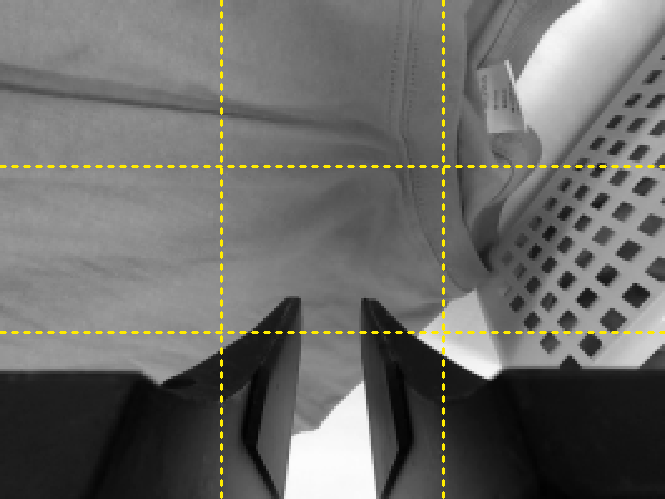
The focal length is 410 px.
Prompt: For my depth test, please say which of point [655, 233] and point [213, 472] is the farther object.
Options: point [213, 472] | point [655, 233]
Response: point [655, 233]

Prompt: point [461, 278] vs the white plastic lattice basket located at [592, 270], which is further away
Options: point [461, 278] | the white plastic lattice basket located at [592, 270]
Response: point [461, 278]

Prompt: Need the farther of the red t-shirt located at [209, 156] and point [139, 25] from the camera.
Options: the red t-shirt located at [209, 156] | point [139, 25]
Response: the red t-shirt located at [209, 156]

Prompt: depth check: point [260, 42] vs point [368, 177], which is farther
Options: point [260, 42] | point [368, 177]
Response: point [368, 177]

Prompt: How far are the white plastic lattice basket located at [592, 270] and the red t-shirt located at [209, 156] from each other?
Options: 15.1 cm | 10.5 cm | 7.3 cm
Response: 15.1 cm

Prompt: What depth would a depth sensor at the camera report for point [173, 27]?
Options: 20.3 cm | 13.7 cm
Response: 13.7 cm

